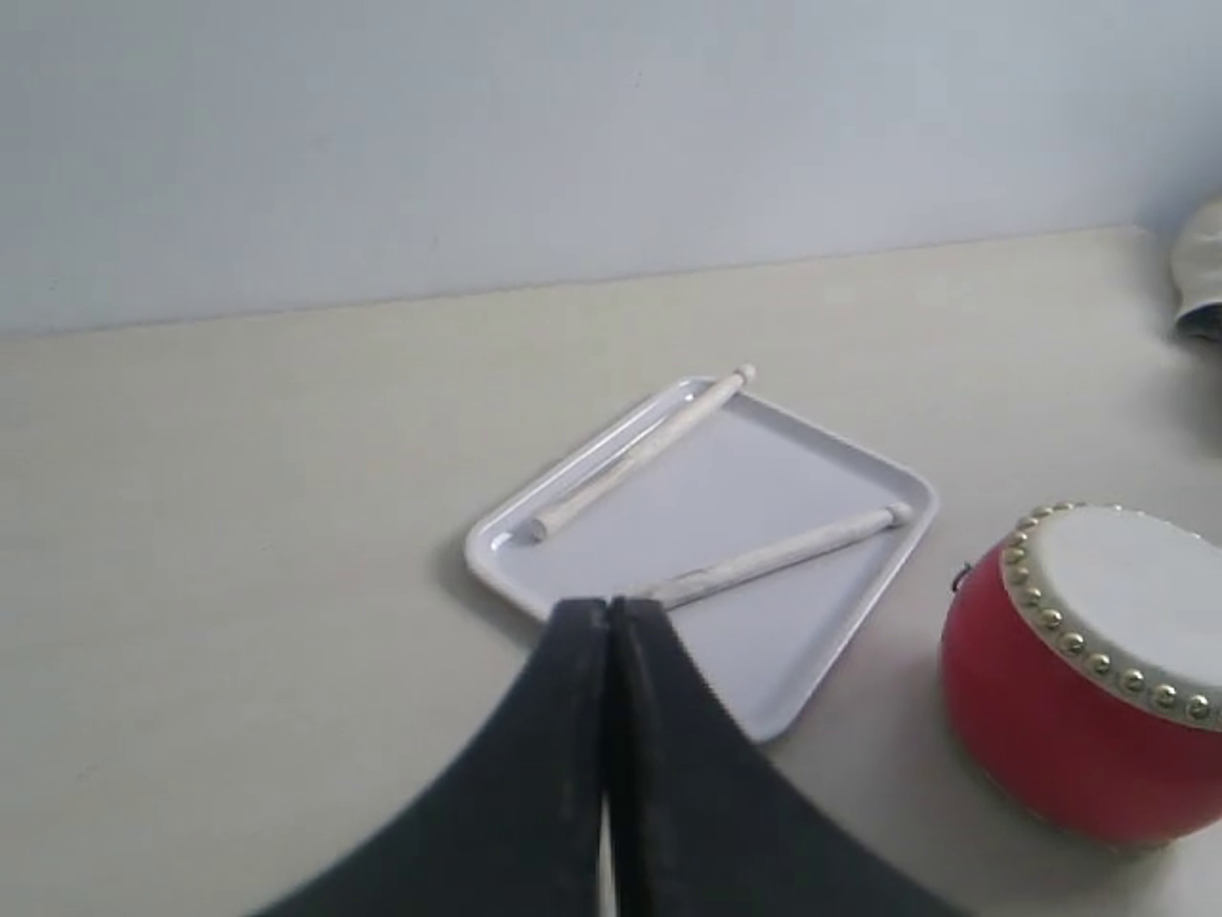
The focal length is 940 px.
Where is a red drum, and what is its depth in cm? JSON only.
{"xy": [1083, 629], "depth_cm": 36.7}
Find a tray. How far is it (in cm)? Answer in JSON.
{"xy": [757, 476], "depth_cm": 60.2}
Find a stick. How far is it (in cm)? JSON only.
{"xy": [554, 516], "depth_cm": 53.9}
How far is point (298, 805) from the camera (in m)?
0.389
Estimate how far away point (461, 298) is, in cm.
75.2
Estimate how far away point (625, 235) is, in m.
0.788
